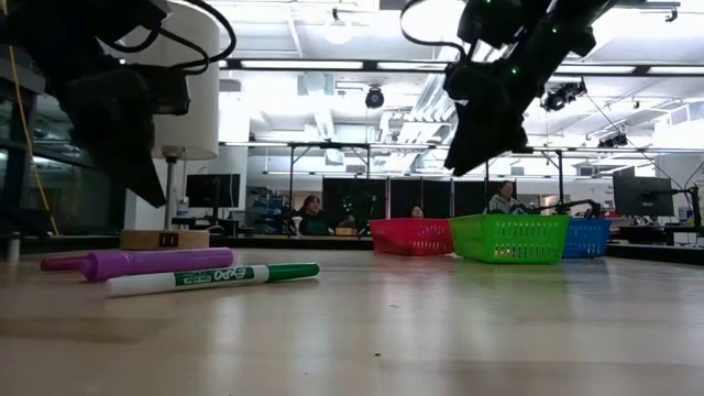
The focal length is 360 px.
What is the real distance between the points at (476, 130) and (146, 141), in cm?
35.5
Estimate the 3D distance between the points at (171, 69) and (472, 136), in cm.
33.8
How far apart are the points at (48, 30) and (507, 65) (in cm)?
46.7
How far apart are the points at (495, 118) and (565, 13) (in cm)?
15.1
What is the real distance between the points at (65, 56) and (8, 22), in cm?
6.9
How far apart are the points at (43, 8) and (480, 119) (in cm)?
43.5
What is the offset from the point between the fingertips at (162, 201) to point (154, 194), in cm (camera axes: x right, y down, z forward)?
-0.4, -0.8, -0.8
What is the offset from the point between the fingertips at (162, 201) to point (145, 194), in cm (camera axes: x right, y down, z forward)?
-1.0, -0.8, -1.2
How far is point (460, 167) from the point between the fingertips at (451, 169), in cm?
1.9
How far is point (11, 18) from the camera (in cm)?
31.9
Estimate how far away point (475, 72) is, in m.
0.38
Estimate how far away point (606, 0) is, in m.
0.40
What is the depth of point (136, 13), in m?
0.33
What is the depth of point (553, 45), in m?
0.41
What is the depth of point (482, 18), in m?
0.43
